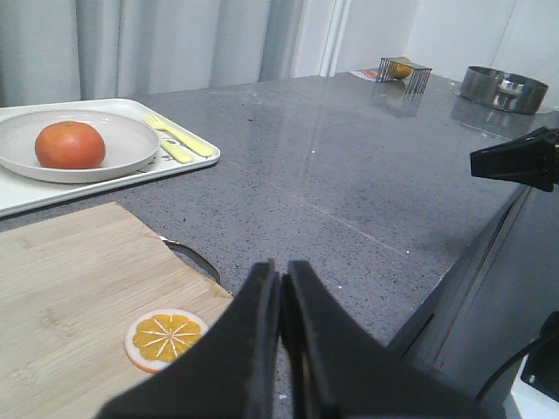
The camera is separated from the spot at pixel 216,120 by 30.9 inches.
From where the picture was taken, the spot at pixel 25,188 is about 18.5 inches away.
Judging by eye, the spot at pixel 293,80 is 46.3 inches from the camera.
Along the camera's viewing axis, the spot at pixel 74,91 is 29.0 inches out.
Given the spot at pixel 541,349 and the spot at pixel 408,196, the farther one from the lens is the spot at pixel 408,196.
The z-distance from the camera to the spot at pixel 42,37 is 26.3 inches.
The direct distance between the spot at pixel 74,91 and the spot at pixel 541,349 works out to 30.3 inches.
